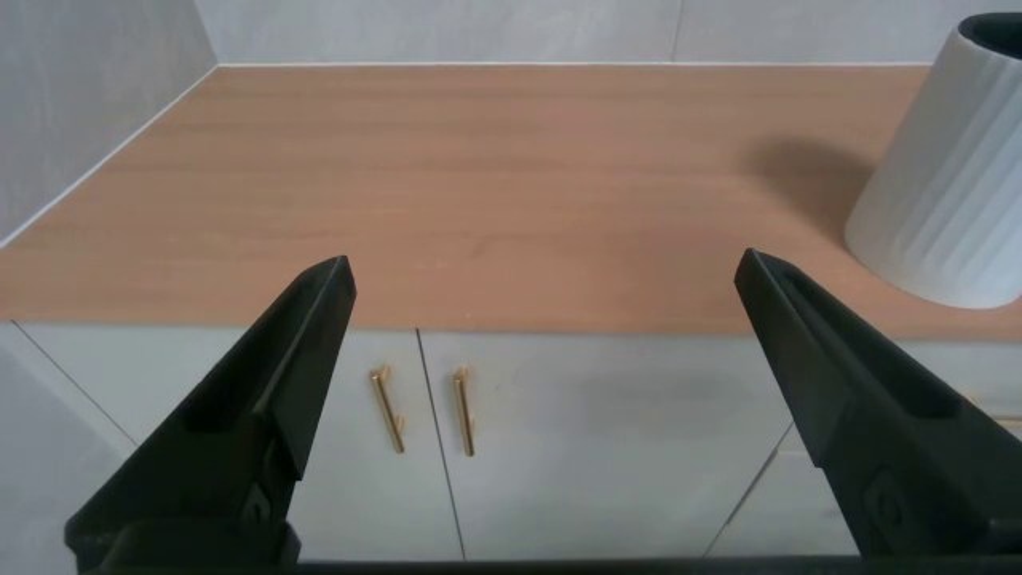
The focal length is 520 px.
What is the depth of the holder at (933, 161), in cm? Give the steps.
Actual span ≈ 19.6 cm
Edge pixels: (933, 64), (933, 301)
Span in pixels = 301 - 64 = 237 px
Depth = focal length × actual span / span in pixels = 520 × 19.6 / 237 = 43.0 cm
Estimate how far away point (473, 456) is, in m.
0.667
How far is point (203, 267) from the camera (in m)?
0.503
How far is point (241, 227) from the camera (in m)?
0.549
